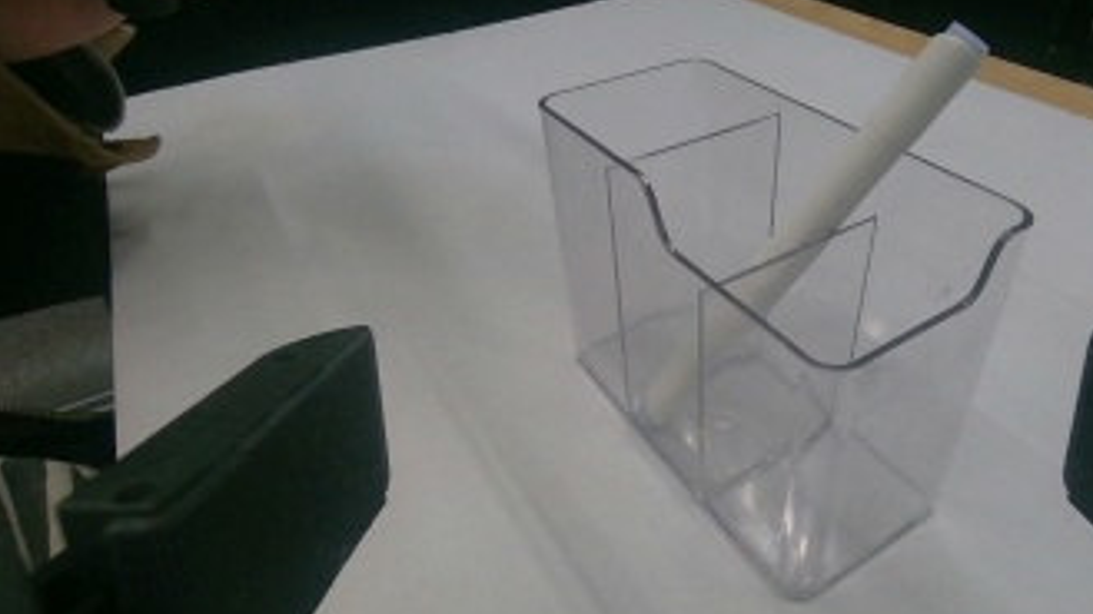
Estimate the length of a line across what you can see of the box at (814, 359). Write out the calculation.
Actual size ≈ 12.8 cm
Endpoints: (561, 243), (960, 426)
Size in pixels = √((960 - 561)² + (426 - 243)²) = 439 px
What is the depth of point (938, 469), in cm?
19.6
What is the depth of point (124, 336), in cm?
29.2
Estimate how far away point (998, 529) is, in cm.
21.1
